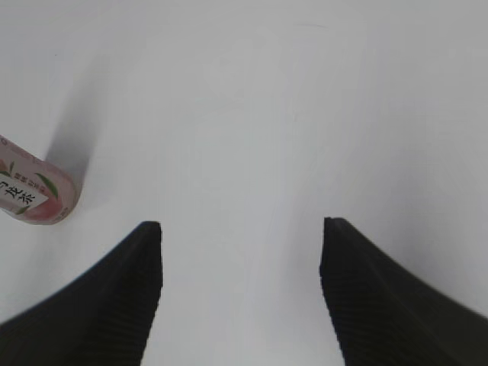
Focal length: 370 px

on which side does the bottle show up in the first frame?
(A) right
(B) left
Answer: (B)
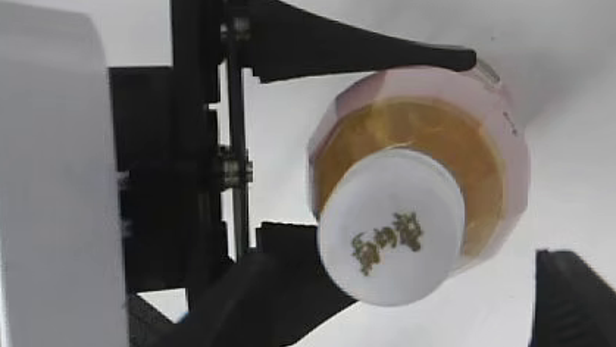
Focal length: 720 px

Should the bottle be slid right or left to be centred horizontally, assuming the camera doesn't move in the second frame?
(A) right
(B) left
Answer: (B)
